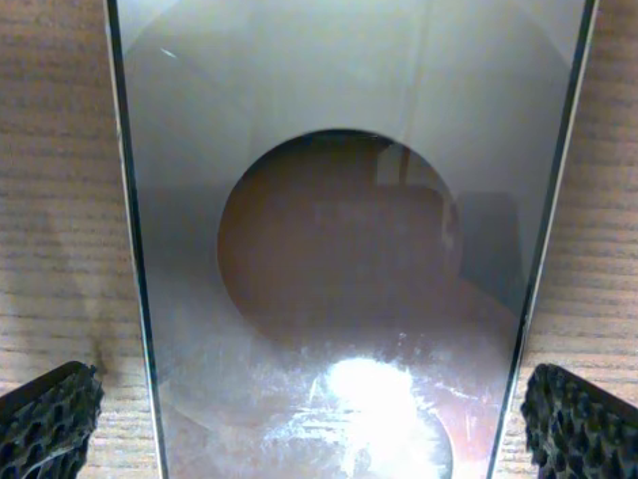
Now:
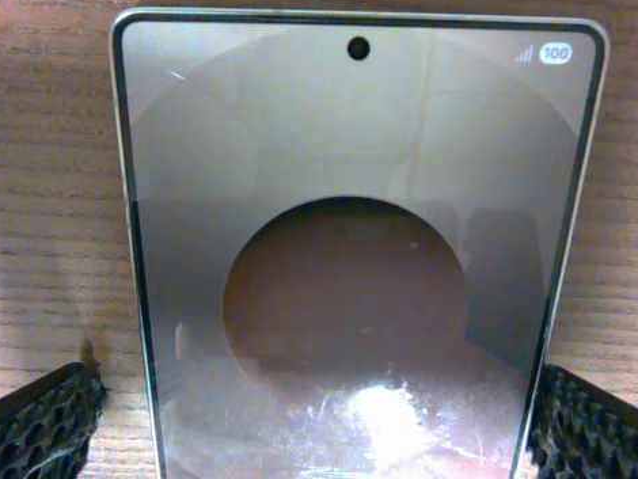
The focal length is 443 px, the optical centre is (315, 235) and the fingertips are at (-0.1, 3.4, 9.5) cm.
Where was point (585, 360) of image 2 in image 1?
[574, 305]
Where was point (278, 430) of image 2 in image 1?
[272, 372]
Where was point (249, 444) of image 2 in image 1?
[243, 386]
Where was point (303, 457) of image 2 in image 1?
[297, 399]
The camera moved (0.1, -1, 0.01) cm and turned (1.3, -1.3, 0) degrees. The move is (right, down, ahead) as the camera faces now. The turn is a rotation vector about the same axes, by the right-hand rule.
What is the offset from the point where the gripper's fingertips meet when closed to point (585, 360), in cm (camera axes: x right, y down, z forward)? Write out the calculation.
Same point in image 1: (574, 305)
Lens distortion: small
Corrected for the turn = (574, 305) rotated by (-1.3, 1.3, 0) degrees = (589, 316)
Disparity in y = 316 - 360 = -44 px
Pixels from centre = 316 - 235 = 81 px
Depth = (focal length · move down - pixels from centre · move ahead) / disparity = (443 · (-1) - 81 · 0.01) / (-44) = (-443 - 0.81) / (-44) = -443.81 / (-44) = 10.1 cm
Right of the camera = (x - centre x) · depth / focal length = (585 - 315) · 10.1 / 443 = 6.2 cm
Down from the camera = (y - centre y) · depth / focal length = (360 - 235) · 10.1 / 443 = 2.8 cm
Offset = (right, down, depth) - fingertips = (6.2, 2.8, 10.1) - (-0.1, 3.4, 9.5) = (6.3, -0.6, 0.6) cm
If I closed now, would that point be between the fingertips? no
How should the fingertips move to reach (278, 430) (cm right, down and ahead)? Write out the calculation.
Same point in image 1: (272, 372)
Lens distortion: small
Corrected for the turn = (272, 372) rotated by (-1.3, 1.3, 0) degrees = (282, 383)
Disparity in y = 383 - 430 = -47 px
Pixels from centre = 383 - 235 = 148 px
Depth = (focal length · move down - pixels from centre · move ahead) / disparity = (443 · (-1) - 148 · 0.01) / (-47) = (-443 - 1.48) / (-47) = -444.48 / (-47) = 9.5 cm
Right of the camera = (x - centre x) · depth / focal length = (278 - 315) · 9.5 / 443 = -0.8 cm
Down from the camera = (y - centre y) · depth / focal length = (430 - 235) · 9.5 / 443 = 4.2 cm
Offset = (right, down, depth) - fingertips = (-0.8, 4.2, 9.5) - (-0.1, 3.4, 9.5) = (-0.7, 0.8, 0.0) cm
If I closed now, would that point be between the fingertips? yes
